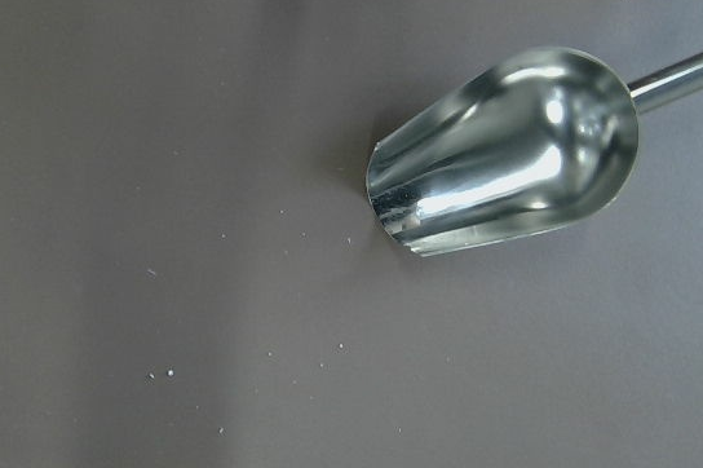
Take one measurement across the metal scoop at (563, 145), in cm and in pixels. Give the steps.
Real size ≈ 10.0 cm
Opposite edges: (518, 55), (596, 211)
Size in pixels = √((596 - 518)² + (211 - 55)²) = 174 px
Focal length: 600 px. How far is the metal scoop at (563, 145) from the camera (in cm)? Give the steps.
Depth = focal length × real size / size in pixels = 600 × 10.0 / 174 = 34.5 cm
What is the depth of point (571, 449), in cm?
36.7
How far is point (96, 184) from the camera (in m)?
0.355
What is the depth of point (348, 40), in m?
0.361
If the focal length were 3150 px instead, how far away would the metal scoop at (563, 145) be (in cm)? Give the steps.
Depth = focal length × real size / size in pixels = 3150 × 10.0 / 174 = 181.0 cm
